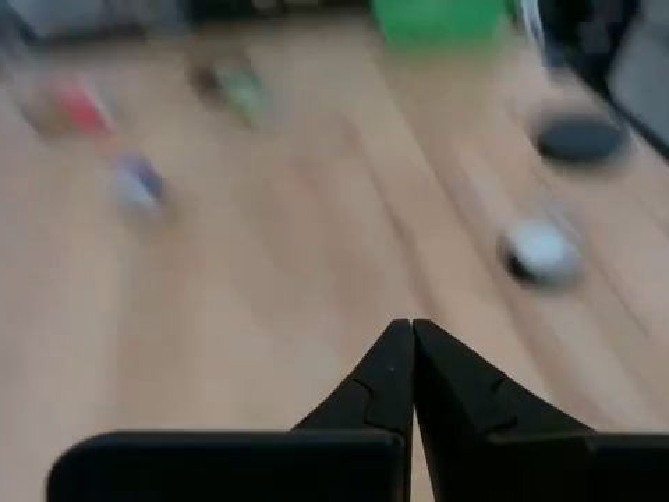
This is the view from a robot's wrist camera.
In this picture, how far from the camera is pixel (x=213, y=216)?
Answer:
34.2 cm
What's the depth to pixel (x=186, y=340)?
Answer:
27.0 cm
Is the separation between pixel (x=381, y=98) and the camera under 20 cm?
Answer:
no
